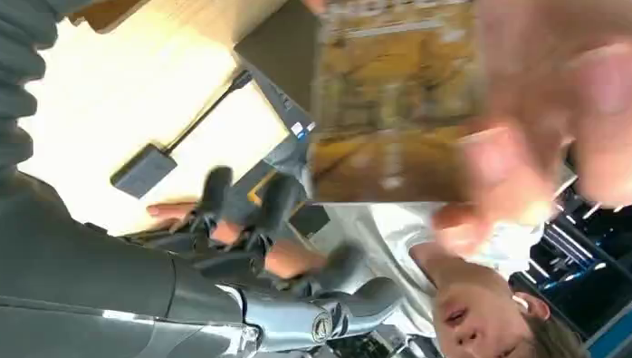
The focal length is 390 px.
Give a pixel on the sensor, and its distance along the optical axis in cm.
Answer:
(146, 170), 47.0 cm

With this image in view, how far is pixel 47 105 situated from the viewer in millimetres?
356

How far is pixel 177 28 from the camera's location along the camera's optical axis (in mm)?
385

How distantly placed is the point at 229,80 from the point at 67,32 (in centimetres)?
18.5

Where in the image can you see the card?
[395,91]

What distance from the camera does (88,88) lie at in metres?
0.371

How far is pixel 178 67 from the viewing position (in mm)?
420

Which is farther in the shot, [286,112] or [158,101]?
[286,112]

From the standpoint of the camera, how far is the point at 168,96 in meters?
0.438

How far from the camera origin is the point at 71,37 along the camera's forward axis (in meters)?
0.329

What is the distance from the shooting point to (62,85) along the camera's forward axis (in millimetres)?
352

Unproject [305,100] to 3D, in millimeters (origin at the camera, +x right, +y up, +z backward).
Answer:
(-9, 66, -326)

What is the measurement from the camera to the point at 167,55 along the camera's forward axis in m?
0.402

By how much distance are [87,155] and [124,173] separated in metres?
0.049

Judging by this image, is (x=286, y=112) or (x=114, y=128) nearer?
(x=114, y=128)

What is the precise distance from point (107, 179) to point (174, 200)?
116 mm

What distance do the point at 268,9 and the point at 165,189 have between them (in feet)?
0.906

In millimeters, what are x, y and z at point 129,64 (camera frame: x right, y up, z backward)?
(-187, 114, -382)
